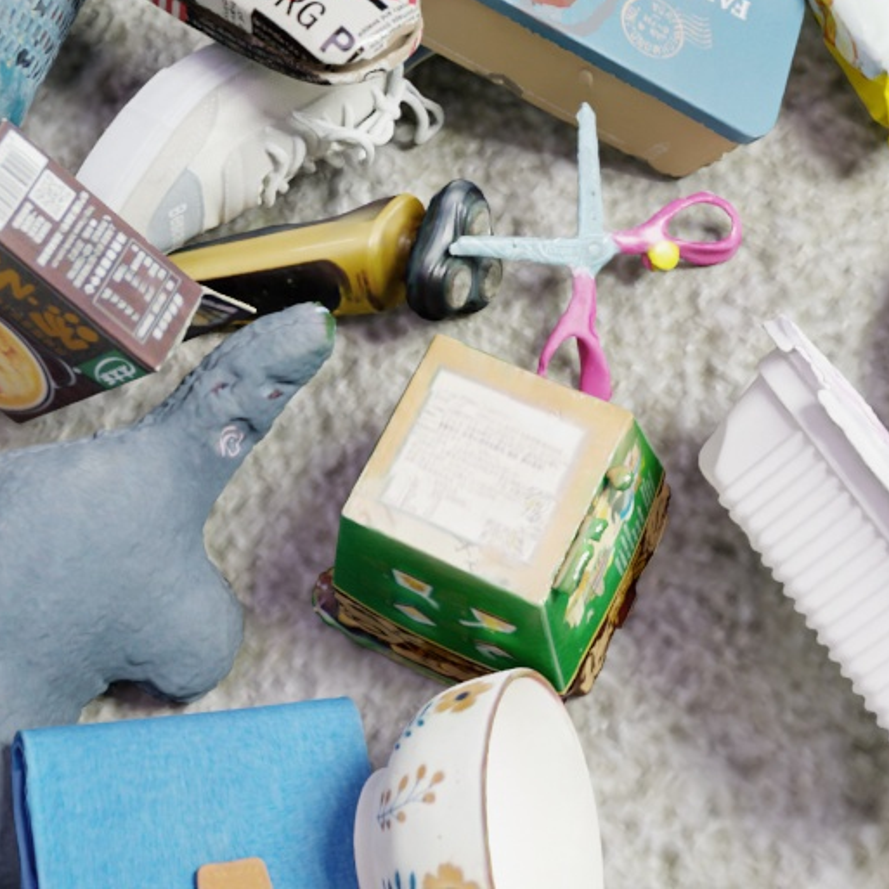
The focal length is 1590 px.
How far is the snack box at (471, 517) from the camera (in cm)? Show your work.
Edge pixels: (553, 381), (433, 674)
Physical span ≈ 11.8 cm
Apparent span = √((553 - 433)² + (674 - 381)²) = 317 px
Depth = focal length × physical span / apparent span = 1590 × 11.8 / 317 = 59.2 cm
